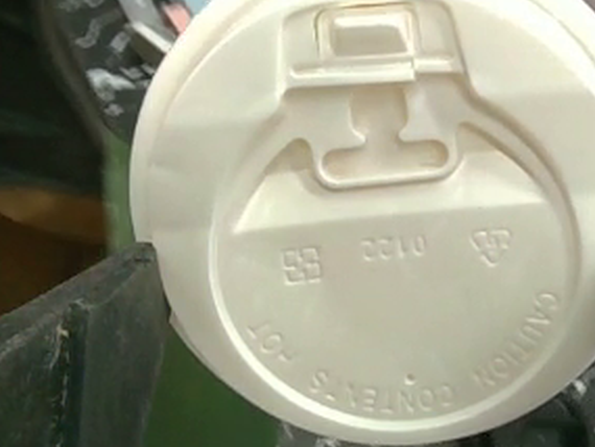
Prompt: Depth ordering question: point (x=328, y=132) in front of point (x=583, y=397) relative to the camera? (Y/N)
Response: Y

Prompt: Measure how far point (x=318, y=51) and point (x=120, y=134) are from each other. Round it.
Response: 58 centimeters

Prompt: Would you say point (x=477, y=303) lies more than 25 centimeters from where the camera is? (Y/N)
Response: N

Prompt: i need the depth for point (x=412, y=425)
Round it.
Response: 15 centimeters

